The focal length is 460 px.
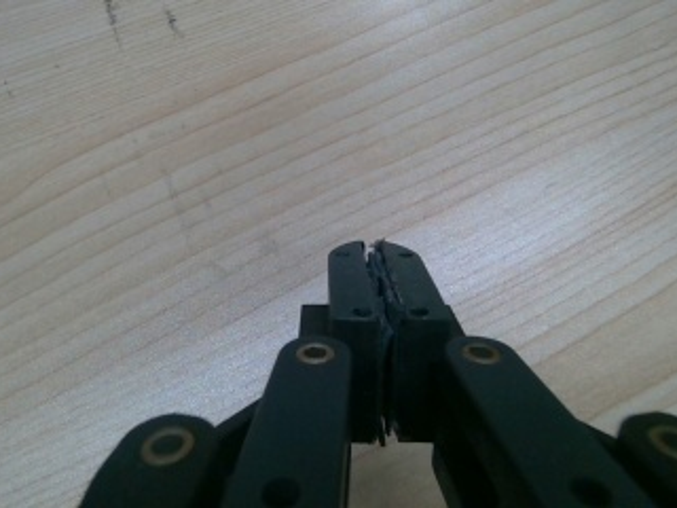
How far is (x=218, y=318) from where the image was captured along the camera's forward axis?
0.416 feet

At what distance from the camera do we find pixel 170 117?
0.154m

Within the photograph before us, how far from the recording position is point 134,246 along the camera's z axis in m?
0.136

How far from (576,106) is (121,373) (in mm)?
160

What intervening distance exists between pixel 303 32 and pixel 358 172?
0.206ft

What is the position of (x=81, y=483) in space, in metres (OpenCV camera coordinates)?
(-0.064, 0.057, 0.111)

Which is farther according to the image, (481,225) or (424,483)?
(481,225)

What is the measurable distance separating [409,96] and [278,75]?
0.046 metres

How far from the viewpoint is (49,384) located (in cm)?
12.1

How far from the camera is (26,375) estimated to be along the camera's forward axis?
0.400 feet

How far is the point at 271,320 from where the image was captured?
0.126 metres

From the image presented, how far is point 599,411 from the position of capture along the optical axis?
0.382ft

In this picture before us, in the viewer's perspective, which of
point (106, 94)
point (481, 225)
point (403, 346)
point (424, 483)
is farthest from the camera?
point (106, 94)

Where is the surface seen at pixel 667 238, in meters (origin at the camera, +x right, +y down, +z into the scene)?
(0.093, -0.005, 0.133)

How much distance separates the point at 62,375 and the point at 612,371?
14.6cm

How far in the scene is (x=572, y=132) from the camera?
0.147 metres

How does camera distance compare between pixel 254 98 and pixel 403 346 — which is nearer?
pixel 403 346
